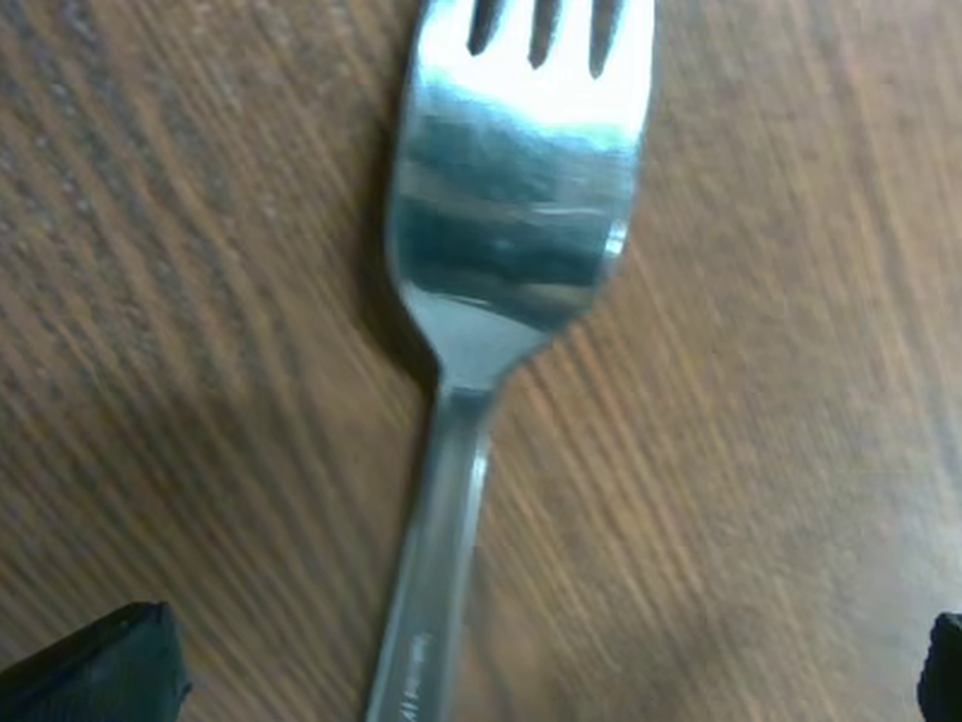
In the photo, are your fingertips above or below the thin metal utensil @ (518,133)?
below
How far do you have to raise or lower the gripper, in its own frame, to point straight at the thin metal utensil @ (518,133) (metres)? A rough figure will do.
up 0.06 metres
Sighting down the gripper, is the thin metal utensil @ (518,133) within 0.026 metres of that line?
nope
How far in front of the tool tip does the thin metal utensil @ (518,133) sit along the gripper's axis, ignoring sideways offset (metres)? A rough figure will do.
approximately 0.02 metres
